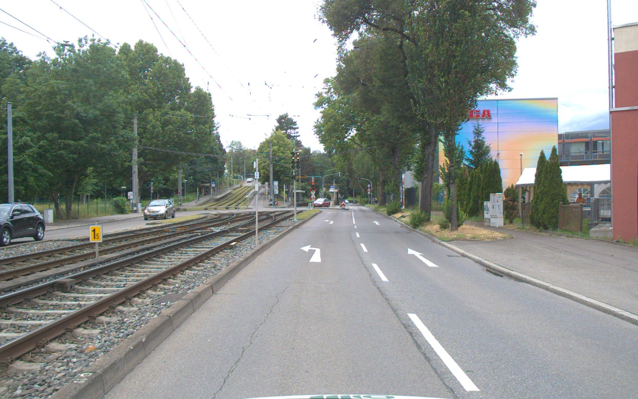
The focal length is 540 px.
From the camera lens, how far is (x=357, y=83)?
4387 centimetres

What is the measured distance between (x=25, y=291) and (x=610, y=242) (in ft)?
51.7

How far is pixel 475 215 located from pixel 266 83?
1565cm

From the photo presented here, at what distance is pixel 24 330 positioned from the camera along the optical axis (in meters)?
6.62

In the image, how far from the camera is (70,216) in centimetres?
4469

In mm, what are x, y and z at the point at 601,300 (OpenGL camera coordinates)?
(4423, -1579, -8566)

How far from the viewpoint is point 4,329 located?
6.61 metres

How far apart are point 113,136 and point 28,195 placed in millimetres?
8632

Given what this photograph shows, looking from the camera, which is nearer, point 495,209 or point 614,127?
point 614,127

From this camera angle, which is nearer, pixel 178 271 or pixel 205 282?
pixel 205 282

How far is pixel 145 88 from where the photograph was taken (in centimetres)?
7392

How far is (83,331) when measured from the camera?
6.23 metres

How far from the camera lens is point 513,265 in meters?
13.0

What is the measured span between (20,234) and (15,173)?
1814 cm

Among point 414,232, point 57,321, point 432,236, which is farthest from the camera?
point 414,232

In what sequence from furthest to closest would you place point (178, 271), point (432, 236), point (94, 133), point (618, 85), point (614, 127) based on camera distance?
point (94, 133)
point (432, 236)
point (618, 85)
point (614, 127)
point (178, 271)

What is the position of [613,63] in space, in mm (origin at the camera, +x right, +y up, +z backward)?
(10215, 4472, -18940)

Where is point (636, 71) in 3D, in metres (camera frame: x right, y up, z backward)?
(10.75, 4.09, -18.45)

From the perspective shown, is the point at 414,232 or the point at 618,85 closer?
the point at 618,85

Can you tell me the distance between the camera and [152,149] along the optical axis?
6980 centimetres

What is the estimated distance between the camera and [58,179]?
41001 millimetres

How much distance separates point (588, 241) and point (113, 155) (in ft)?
116

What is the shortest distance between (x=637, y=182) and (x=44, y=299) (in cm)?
1613
